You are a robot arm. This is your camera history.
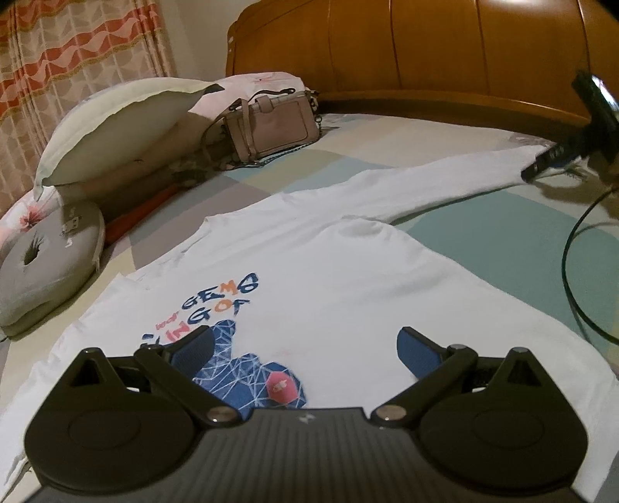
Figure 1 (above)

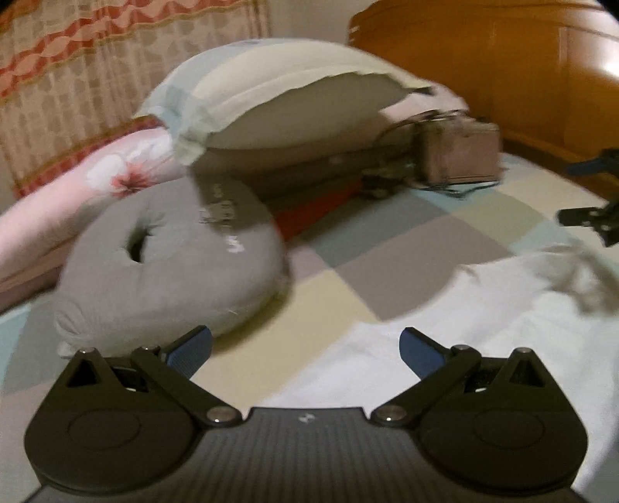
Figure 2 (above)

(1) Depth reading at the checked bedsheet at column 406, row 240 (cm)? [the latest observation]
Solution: It's 39.5 centimetres away.
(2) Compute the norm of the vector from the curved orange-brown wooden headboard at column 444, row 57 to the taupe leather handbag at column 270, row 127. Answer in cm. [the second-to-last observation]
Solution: ~46.6 centimetres
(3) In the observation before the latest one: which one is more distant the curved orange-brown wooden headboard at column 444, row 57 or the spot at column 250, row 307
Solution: I'd go with the curved orange-brown wooden headboard at column 444, row 57.
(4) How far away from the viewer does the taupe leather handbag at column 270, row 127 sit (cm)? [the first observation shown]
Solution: Somewhere near 60.9 centimetres.
